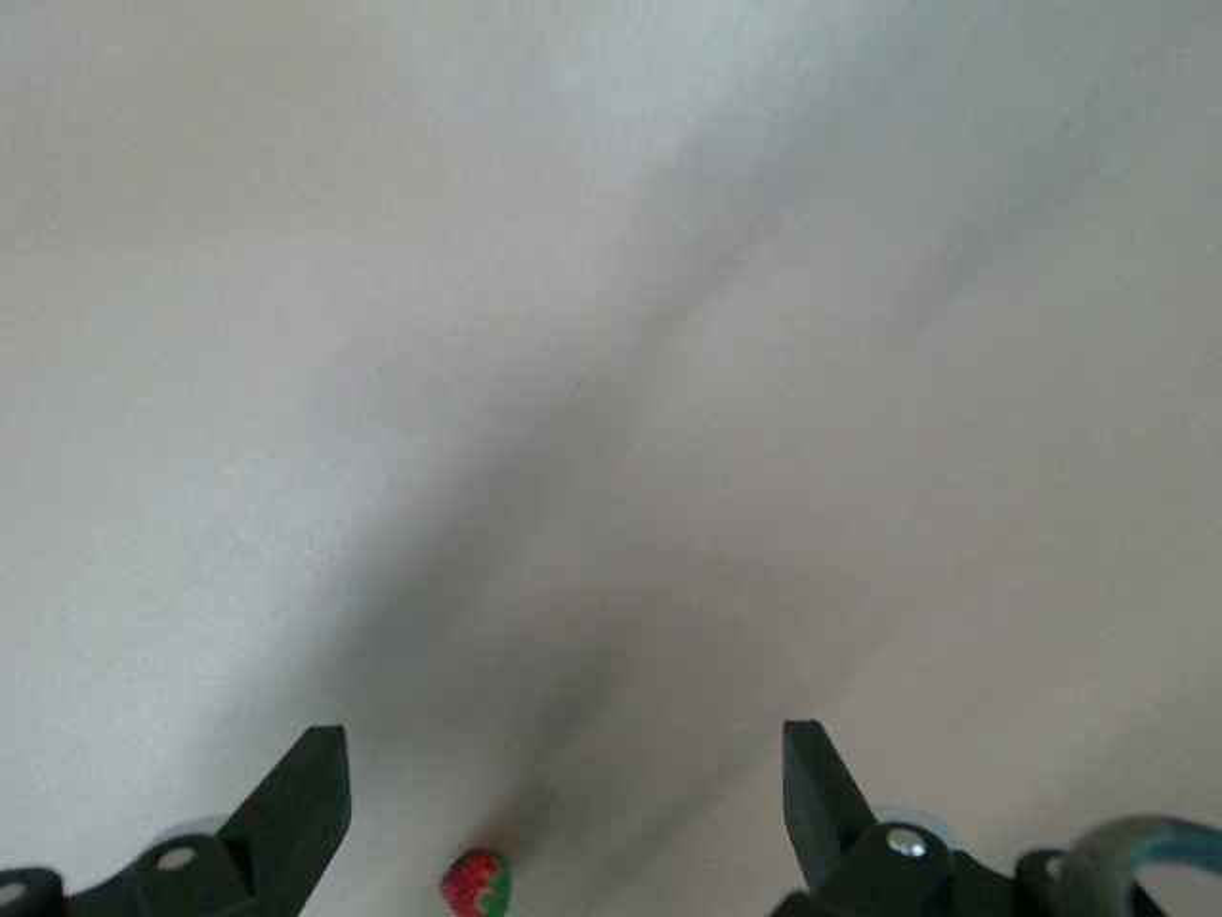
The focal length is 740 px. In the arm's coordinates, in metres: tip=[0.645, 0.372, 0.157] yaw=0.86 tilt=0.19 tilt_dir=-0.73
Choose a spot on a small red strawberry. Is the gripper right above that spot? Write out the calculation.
Small red strawberry: at (478, 879)
Going straight down, the gripper lands at: (586, 493)
Gap right in the image ≈ -0.056 m
Gap up in the image ≈ -0.185 m
Image right, in the arm's axes = (cos(yaw), sin(yaw)) = (cos(0.86), sin(0.86)) = (0.652, 0.758)
Image up, in the arm's axes = (-sin(yaw), cos(yaw)) = (-0.758, 0.652)
Move = gap right * image right + gap up * image up = -0.056 * (0.652, 0.758) + (-0.185) * (-0.758, 0.652) = (0.104, -0.163) m
Goal = tip + move = (0.645, 0.372) + (0.104, -0.163) = (0.749, 0.209) m
Distance to move = sqrt(0.104^2 + (-0.163)^2) = 0.193 m
Lined up (within 0.02 m)? 0.193 >= 0.02, so no
